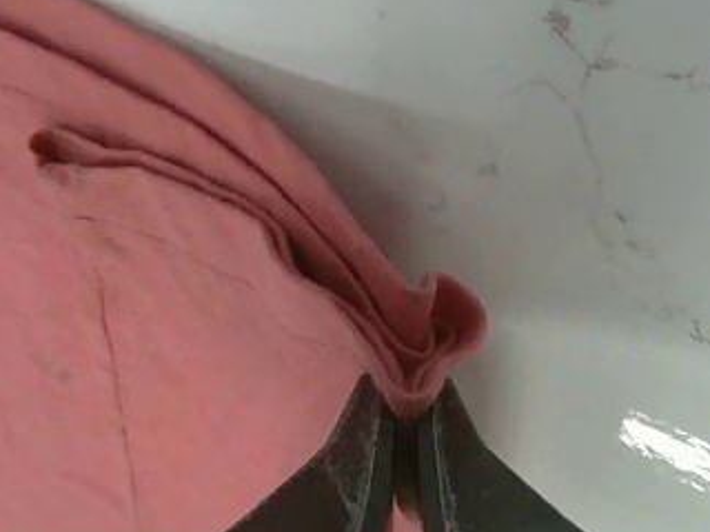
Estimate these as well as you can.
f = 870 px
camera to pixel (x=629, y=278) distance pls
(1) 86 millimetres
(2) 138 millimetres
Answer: (2) 138 millimetres
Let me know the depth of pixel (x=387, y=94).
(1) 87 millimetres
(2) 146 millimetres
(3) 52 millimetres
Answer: (2) 146 millimetres
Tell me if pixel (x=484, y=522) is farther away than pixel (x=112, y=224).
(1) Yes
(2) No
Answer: (2) No
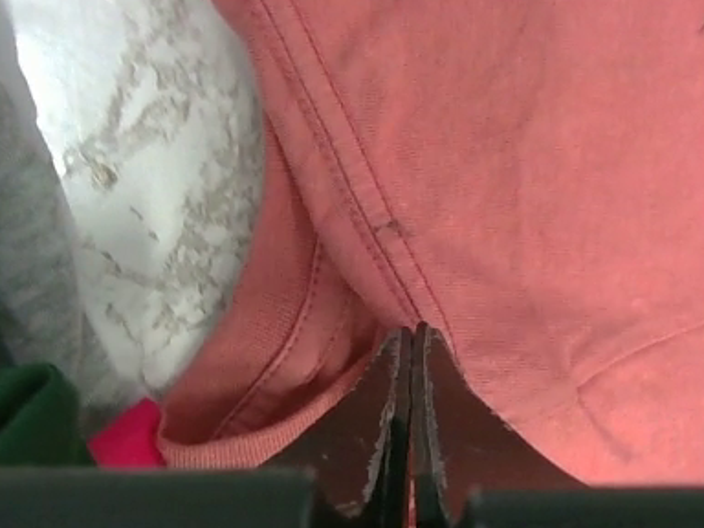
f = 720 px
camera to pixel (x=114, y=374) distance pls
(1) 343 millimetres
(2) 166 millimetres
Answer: (2) 166 millimetres
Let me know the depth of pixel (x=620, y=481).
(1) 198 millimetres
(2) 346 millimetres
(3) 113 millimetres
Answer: (1) 198 millimetres
